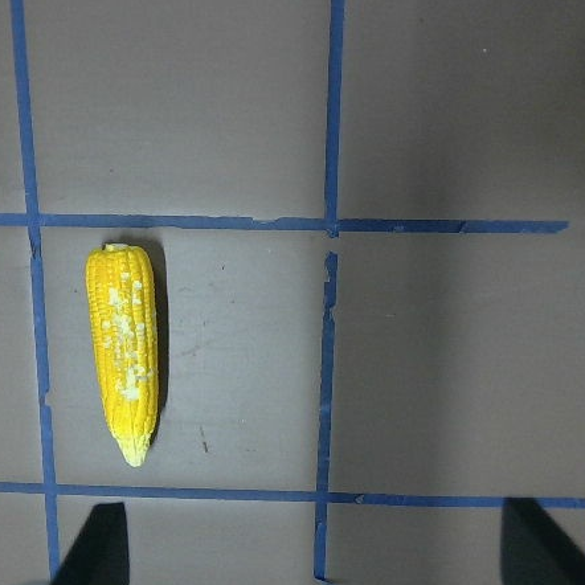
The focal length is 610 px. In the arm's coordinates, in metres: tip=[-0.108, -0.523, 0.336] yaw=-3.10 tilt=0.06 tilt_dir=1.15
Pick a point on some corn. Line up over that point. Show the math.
Corn: pixel (118, 273)
Going straight down, the gripper lands at: (291, 294)
Offset right in the picture ≈ -0.127 m
Offset up in the picture ≈ 0.025 m
Picture right, in the arm's axes = (cos(yaw), sin(yaw)) = (cos(-3.10), sin(-3.10)) = (-0.999, -0.042)
Picture up, in the arm's axes = (-sin(yaw), cos(yaw)) = (0.042, -0.999)
Move = offset right * picture right + offset up * picture up = -0.127 * (-0.999, -0.042) + 0.025 * (0.042, -0.999) = (0.128, -0.020) m
New position = tip + move = (-0.108, -0.523) + (0.128, -0.020) = (0.020, -0.543) m
Distance to move = sqrt(0.128^2 + (-0.020)^2) = 0.130 m
Already lined up (within 0.02 m)? 0.130 >= 0.02, so no
